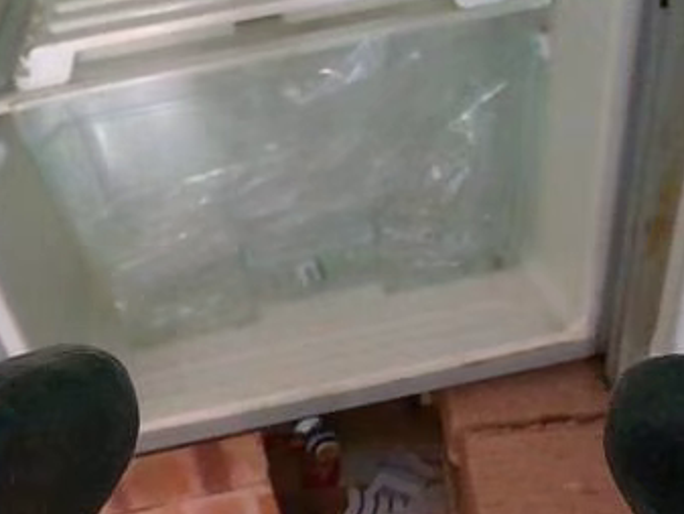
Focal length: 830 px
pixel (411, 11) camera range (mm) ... 521
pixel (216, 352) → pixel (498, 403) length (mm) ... 219
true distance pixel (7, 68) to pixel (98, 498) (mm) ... 473
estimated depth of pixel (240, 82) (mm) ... 545
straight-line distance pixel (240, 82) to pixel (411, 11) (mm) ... 116
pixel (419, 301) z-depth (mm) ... 651
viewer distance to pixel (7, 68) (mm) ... 511
